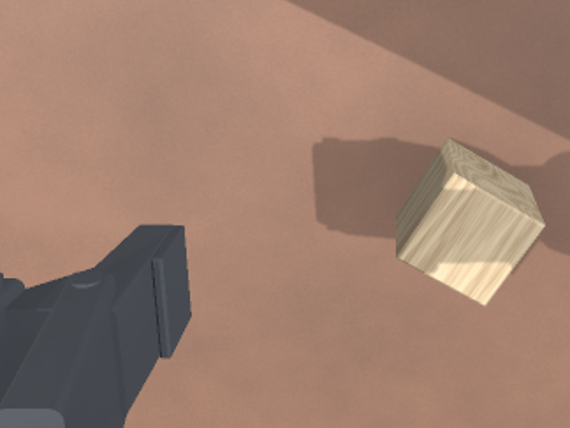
- How far away does pixel (488, 154) sit from the point where this was shot in centimetres? Leave out the unit.
= 22.6
- distance camera pixel (461, 161)
In centimetres, please. Leave out the unit.
= 21.3
- From the camera, how far is the block at (467, 222) in centimetres? Leave out the unit.
= 20.5
- Estimate the distance from the camera to pixel (481, 282). In centimetres, please. Leave out the unit.
= 21.2
- Camera-to-pixel (407, 231) range in centimetres? Leave out the unit.
= 21.5
- Can you estimate how far pixel (488, 154) is from the block at (467, 222) in centimetres? Leave out the unit.
= 3.1
- Where along the depth axis is pixel (340, 319), counting from the camera in centimetres? Leave out the unit.
= 25.6
- how far is pixel (340, 319) from pixel (407, 231) in real life
In centimetres, please. Leave out the unit.
= 5.2
